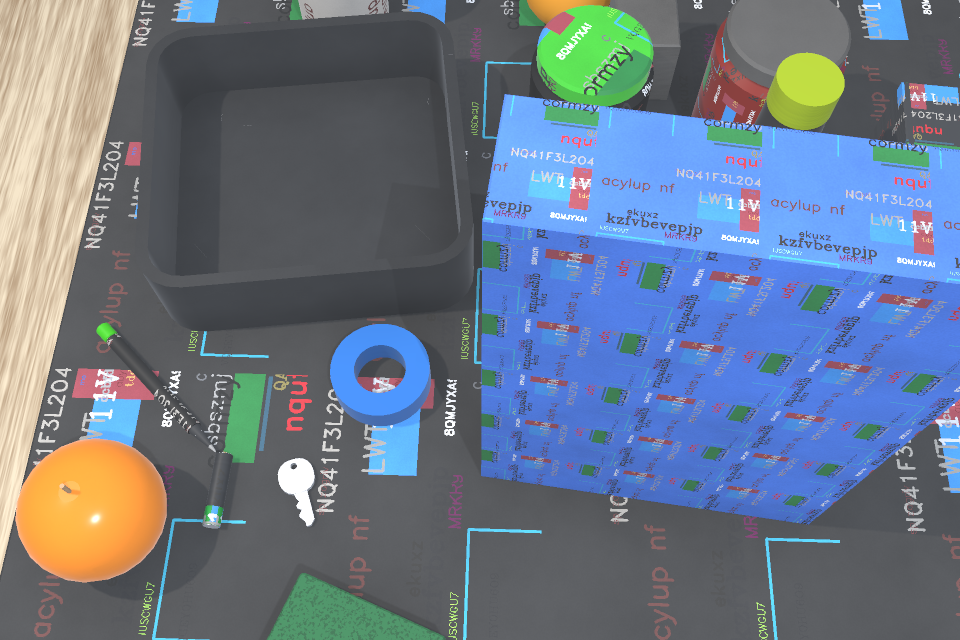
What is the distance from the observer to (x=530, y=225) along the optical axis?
332 millimetres

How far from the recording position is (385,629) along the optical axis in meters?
0.53

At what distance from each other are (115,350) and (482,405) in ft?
0.89

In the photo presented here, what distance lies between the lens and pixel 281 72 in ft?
2.33

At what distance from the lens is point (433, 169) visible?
69.1 centimetres

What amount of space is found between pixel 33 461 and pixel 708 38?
55.5 centimetres

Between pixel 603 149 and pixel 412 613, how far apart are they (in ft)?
1.07

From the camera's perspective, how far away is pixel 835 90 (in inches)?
17.16

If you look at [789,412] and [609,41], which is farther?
[609,41]

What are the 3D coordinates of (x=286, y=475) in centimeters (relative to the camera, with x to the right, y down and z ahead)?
(-11.6, 9.4, 59.5)

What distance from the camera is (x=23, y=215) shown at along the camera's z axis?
1.51m

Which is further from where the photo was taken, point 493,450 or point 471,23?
point 471,23

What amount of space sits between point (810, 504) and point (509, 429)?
0.585ft

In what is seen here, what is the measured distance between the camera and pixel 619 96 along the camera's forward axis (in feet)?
1.97

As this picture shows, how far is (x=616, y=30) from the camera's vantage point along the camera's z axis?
2.012ft

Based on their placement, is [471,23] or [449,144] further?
[471,23]

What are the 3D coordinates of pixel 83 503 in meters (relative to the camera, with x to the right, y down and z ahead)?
(-0.208, 0.096, 0.518)
